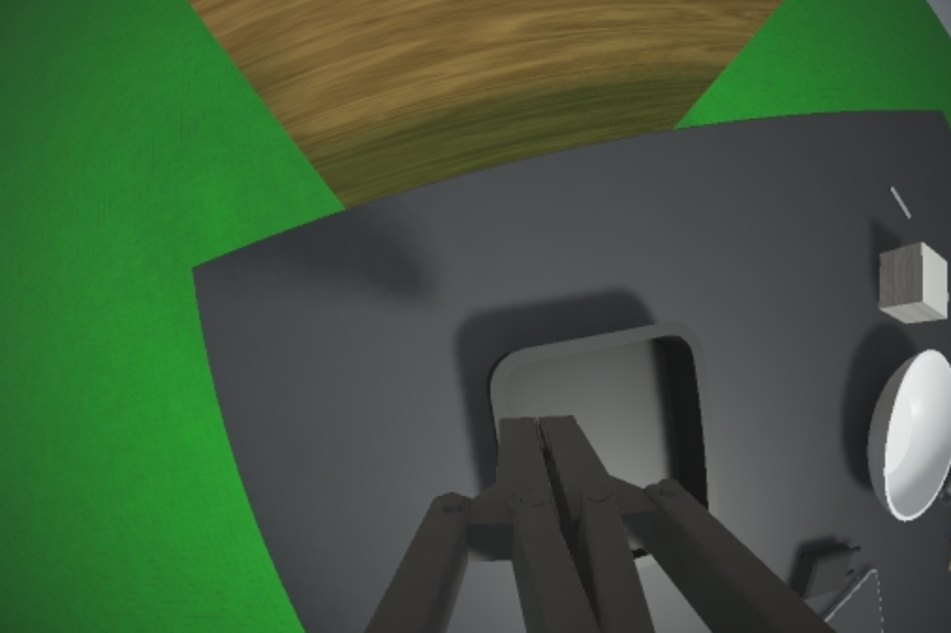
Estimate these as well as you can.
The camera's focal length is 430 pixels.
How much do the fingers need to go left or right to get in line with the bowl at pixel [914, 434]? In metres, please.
0.324 to the right
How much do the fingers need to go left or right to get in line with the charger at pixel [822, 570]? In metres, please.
0.206 to the right
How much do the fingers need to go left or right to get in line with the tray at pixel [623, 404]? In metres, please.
0.057 to the right
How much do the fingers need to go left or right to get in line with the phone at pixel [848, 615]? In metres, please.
0.272 to the right
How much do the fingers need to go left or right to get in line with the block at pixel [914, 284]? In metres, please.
0.279 to the right
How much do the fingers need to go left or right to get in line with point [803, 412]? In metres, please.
0.185 to the right
